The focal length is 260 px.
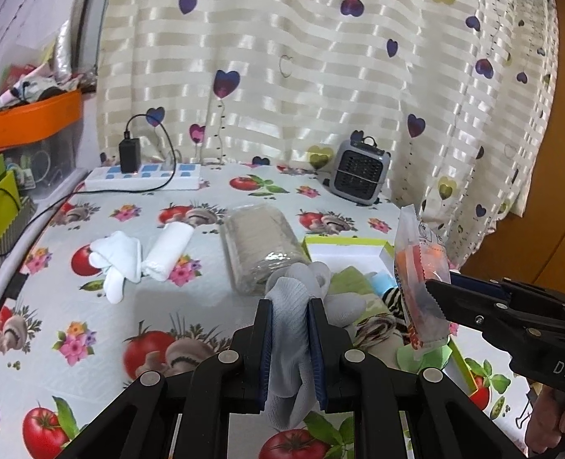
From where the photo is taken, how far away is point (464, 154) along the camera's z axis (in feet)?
2.067

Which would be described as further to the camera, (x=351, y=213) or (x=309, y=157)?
(x=309, y=157)

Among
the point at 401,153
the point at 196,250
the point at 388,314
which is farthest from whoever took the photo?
the point at 401,153

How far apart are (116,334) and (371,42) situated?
2.390 feet

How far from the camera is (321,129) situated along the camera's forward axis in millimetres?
604

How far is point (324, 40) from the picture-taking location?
0.479 m

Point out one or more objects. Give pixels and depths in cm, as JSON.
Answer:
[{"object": "grey glove", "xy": [292, 315], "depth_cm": 10.9}]

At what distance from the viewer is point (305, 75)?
51.1 centimetres

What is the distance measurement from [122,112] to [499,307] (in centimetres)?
68.8

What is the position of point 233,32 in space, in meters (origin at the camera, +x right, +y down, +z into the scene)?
(-0.101, -0.406, 0.406)

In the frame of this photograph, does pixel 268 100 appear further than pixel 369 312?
Yes

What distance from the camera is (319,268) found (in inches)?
6.09

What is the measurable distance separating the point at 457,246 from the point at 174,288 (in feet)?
3.476

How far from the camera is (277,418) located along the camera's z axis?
11.6cm

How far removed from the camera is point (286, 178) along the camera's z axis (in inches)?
24.00

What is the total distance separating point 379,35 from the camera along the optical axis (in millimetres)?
454

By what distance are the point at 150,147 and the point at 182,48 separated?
24.4 cm

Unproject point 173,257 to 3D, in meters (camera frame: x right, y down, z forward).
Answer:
(-0.139, 0.035, 0.306)
